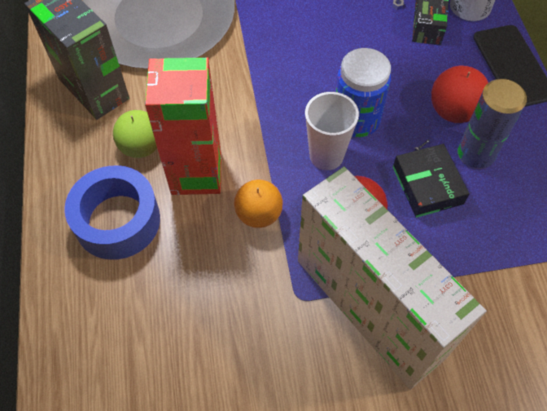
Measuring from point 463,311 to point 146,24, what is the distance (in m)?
0.684

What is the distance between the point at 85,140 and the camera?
91.8 cm

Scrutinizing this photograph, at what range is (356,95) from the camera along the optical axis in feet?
2.730

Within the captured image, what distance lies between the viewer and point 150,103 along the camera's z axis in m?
0.701

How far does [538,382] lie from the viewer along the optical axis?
750mm

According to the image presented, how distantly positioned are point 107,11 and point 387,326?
68.2 centimetres

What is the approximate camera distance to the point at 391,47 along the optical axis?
3.274 ft

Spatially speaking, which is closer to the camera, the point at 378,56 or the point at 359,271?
the point at 359,271

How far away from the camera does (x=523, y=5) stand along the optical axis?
6.910 feet

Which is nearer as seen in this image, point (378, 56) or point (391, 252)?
point (391, 252)

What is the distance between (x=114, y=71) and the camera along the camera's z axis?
89.0 cm

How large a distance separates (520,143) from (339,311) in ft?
1.204

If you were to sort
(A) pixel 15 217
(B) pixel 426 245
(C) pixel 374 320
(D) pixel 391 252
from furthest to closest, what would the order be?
(A) pixel 15 217 > (B) pixel 426 245 > (C) pixel 374 320 > (D) pixel 391 252

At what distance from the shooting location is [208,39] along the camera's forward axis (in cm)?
99.2

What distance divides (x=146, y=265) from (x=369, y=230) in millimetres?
317

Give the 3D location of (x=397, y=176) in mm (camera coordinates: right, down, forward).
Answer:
(171, -40, 880)

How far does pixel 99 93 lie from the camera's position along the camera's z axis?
900mm

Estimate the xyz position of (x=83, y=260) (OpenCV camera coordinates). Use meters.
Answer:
(-0.246, 0.071, 0.828)

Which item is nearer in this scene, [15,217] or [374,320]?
[374,320]

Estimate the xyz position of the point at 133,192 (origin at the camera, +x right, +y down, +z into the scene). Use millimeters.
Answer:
(-185, -18, 848)

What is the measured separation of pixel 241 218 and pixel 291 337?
0.162 meters

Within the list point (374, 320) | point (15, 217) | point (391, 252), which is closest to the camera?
point (391, 252)

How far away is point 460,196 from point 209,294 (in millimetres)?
348
